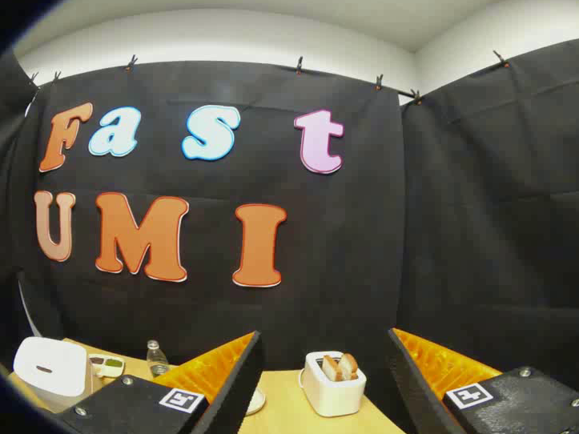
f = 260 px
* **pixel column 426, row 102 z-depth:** 91.7 cm
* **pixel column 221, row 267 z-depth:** 81.2 cm
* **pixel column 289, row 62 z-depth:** 97.0 cm
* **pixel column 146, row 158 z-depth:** 77.7 cm
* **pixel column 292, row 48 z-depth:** 113.6 cm
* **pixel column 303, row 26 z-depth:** 116.4 cm
